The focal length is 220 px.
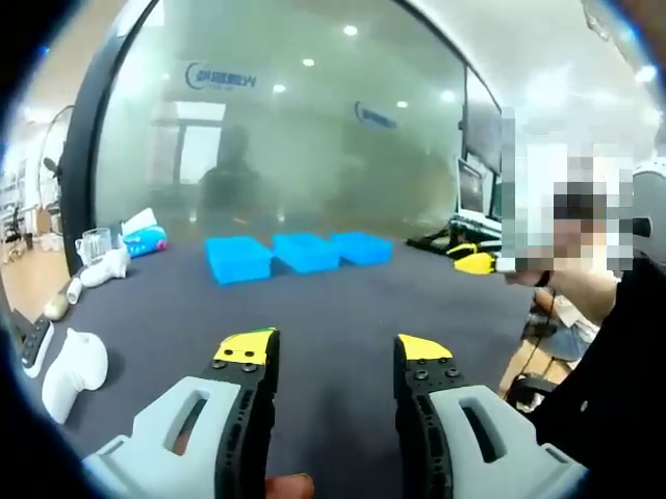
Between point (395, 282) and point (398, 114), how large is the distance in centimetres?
81.1

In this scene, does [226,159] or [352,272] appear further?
[226,159]

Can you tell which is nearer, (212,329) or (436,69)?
(212,329)

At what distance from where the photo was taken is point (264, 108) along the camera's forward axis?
22.88 inches

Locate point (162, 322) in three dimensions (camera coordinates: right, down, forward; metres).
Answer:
(-0.241, 0.111, 0.212)

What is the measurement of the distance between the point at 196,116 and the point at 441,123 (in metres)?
1.255

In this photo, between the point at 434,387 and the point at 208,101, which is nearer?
the point at 434,387

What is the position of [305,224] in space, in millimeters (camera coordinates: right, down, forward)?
(-124, -61, 777)

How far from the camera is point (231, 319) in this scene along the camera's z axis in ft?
0.875

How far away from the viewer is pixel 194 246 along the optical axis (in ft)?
1.760

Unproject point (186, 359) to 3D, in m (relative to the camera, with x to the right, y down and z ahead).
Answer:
(-0.167, 0.129, 0.171)

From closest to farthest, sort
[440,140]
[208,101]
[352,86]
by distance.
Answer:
[208,101]
[352,86]
[440,140]

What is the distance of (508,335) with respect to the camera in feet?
0.867

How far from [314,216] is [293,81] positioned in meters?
0.500

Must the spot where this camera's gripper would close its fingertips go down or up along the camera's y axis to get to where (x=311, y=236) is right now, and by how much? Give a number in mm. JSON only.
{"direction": "up", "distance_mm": 64}

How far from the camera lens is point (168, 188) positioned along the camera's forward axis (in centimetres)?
48.2

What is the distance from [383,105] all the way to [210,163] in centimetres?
74.0

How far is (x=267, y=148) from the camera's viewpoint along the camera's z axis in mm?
629

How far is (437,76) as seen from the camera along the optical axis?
98.4cm

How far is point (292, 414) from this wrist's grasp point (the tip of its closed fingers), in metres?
0.107

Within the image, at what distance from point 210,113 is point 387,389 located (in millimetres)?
749

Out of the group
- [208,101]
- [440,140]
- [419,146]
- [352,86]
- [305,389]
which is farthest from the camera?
[440,140]

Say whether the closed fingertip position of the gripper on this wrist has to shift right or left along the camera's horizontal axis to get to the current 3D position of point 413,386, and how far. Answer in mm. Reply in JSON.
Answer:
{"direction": "right", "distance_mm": 29}

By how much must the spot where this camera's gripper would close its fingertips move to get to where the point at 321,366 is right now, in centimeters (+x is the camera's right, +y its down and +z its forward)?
(-1.8, 8.6, 8.8)

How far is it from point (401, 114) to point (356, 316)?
0.956m

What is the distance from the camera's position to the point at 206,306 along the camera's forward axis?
0.931ft

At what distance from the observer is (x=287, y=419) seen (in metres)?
0.137
